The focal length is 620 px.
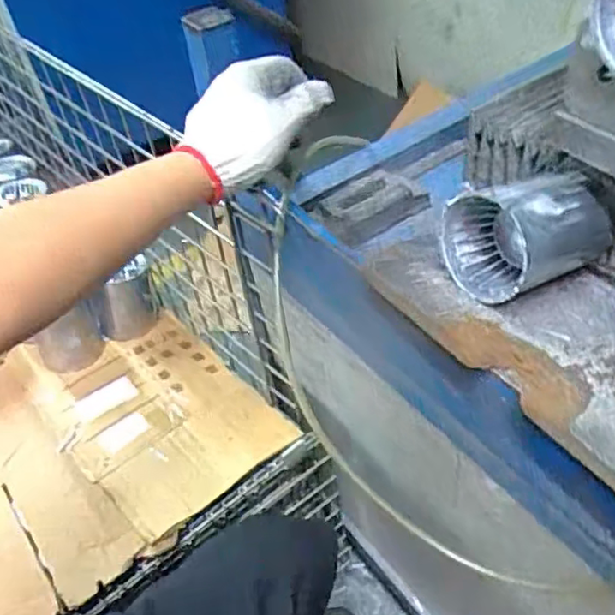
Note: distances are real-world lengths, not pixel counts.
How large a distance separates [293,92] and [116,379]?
0.514 m

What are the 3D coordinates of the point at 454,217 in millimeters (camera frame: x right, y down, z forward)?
(128, -78, 543)

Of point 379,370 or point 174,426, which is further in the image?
point 174,426

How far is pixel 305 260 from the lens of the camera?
66.4cm

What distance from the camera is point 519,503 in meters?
0.559

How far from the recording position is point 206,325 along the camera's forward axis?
2.922 feet

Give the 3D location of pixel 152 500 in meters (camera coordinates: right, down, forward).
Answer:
(-0.187, 0.234, 0.754)

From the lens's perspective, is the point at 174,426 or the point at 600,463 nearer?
the point at 600,463

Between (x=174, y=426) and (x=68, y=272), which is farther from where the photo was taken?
(x=174, y=426)

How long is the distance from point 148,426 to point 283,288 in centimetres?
27.7

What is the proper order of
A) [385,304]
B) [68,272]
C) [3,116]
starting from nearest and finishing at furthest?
[68,272]
[385,304]
[3,116]

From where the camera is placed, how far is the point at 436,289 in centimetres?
54.0

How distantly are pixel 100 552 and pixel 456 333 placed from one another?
0.495 meters

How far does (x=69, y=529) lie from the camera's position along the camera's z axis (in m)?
0.750

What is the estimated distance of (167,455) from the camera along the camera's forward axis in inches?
32.02

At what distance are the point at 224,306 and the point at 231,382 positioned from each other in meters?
0.150

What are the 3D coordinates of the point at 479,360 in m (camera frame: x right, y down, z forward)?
(0.135, 0.041, 0.487)

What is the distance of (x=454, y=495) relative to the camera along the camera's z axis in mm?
680

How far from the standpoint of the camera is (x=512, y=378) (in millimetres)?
480

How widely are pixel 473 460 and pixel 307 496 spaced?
36.3 cm

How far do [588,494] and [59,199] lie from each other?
0.460 m

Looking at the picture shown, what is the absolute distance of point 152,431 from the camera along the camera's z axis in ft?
2.758

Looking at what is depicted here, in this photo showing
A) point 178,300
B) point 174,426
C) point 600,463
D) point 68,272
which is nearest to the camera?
point 600,463
